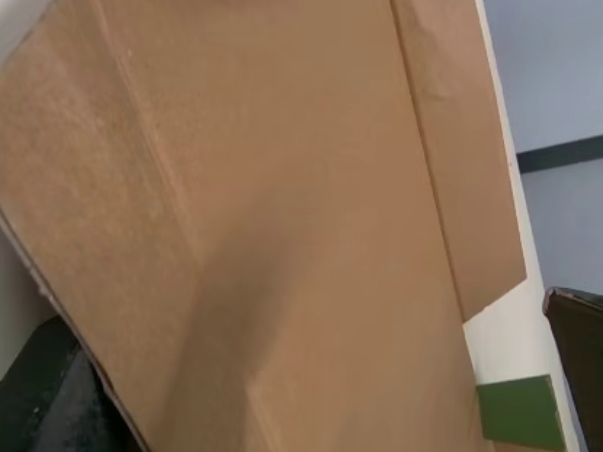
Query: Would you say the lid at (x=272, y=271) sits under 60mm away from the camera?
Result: Nope.
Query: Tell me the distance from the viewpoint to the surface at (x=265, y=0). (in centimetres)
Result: 16.2cm.
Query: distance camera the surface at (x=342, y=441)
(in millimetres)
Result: 152mm.
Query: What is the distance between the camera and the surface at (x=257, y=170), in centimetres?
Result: 14.0cm.
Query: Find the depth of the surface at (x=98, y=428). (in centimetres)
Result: 7.0cm.
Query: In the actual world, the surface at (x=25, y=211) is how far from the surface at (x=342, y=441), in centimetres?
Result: 11.0cm.
